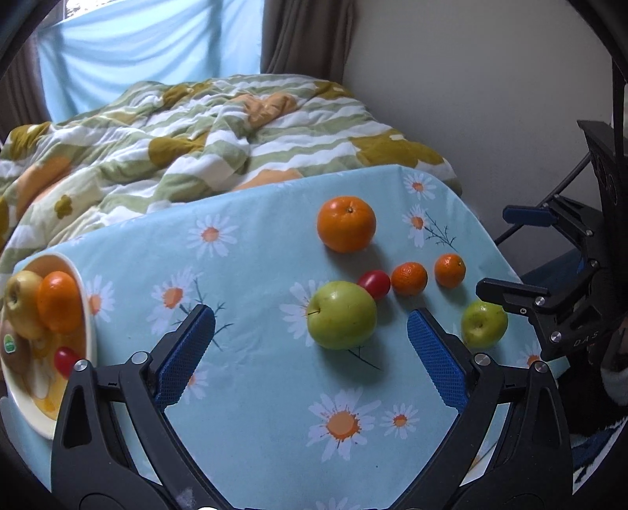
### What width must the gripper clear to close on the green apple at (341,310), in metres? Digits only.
0.051

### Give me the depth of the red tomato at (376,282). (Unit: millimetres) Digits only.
203

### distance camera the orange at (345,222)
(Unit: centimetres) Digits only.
21.5

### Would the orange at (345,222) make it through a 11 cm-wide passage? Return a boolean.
true

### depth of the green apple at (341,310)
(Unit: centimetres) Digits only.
16.1

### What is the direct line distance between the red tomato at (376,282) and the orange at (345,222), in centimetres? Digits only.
6.0

